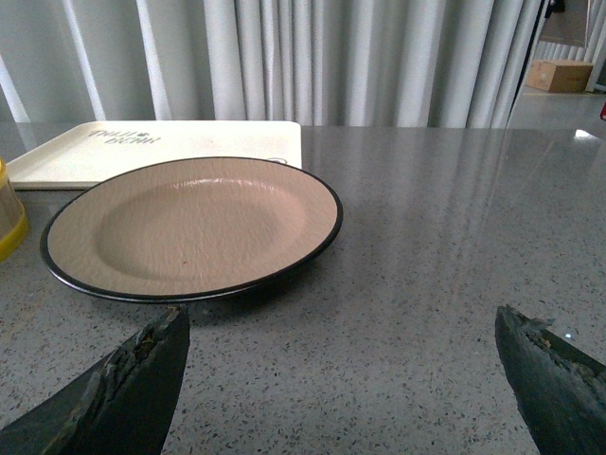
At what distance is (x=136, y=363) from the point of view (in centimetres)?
7.4

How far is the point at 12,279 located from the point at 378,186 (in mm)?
379

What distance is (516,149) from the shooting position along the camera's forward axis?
0.617m

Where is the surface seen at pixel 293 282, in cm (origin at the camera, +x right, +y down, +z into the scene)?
(-0.8, 4.0, 29.7)

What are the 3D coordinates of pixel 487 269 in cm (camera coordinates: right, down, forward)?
(15.6, 3.2, 31.9)

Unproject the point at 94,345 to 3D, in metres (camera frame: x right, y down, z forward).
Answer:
(-0.134, 0.073, 0.240)

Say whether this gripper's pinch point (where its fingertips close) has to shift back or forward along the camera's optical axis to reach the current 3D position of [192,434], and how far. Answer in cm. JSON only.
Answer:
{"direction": "forward", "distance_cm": 8.9}

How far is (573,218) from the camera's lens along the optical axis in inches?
15.84

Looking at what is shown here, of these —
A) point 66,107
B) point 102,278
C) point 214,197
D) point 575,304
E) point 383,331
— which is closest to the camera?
point 102,278

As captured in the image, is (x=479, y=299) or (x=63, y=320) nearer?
(x=63, y=320)

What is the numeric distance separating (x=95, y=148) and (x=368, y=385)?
0.553 m

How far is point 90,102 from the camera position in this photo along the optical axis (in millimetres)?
721

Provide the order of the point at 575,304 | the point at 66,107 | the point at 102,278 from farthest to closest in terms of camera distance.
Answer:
the point at 66,107 > the point at 575,304 > the point at 102,278

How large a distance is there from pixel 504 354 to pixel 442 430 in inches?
4.77

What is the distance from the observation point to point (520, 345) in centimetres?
8.9

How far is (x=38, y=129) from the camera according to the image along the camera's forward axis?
2.227 feet

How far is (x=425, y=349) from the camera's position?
0.240 meters

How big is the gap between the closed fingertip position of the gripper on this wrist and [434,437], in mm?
134

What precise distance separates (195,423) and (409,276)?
0.194 meters

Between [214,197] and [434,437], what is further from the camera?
[214,197]

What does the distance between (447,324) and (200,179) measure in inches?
10.30

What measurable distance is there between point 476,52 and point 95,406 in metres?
0.749

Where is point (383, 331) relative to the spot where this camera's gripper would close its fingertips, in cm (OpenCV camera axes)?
(4.7, 4.4, 15.4)

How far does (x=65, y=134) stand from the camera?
599mm

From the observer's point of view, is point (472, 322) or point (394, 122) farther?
point (394, 122)

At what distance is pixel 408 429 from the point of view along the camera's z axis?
19.3 cm

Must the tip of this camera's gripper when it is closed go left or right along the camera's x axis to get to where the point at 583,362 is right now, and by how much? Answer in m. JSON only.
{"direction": "right", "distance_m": 0.049}
